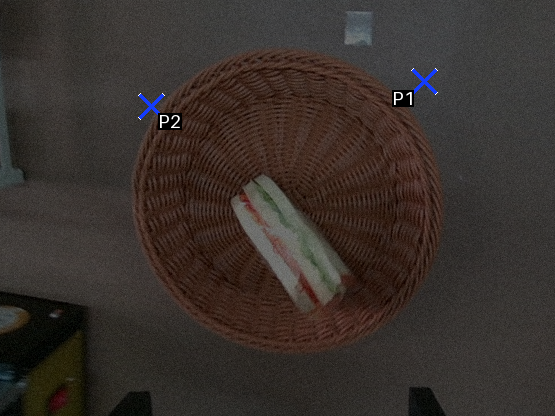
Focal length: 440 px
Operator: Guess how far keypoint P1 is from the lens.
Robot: 422 millimetres
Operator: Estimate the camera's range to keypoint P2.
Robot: 467 millimetres
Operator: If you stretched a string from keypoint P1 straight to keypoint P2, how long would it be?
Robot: 277 millimetres
